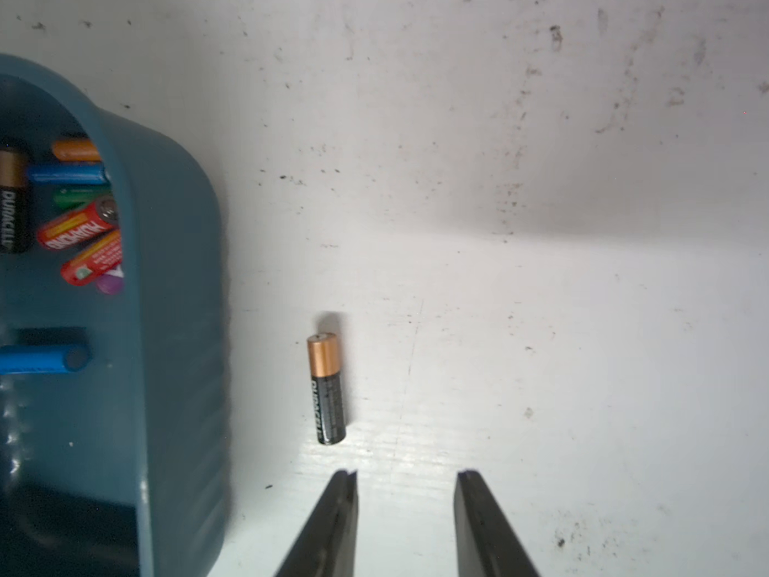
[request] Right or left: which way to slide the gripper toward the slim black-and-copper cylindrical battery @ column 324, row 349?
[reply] left
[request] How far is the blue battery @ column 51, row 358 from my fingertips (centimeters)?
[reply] around 19.7 cm
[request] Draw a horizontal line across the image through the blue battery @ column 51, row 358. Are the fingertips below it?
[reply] yes
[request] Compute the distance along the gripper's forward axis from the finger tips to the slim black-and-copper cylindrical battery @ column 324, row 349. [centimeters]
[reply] around 7.4 cm
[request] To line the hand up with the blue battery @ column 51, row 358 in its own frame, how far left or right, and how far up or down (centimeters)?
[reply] left: 17.5 cm, down: 2.8 cm
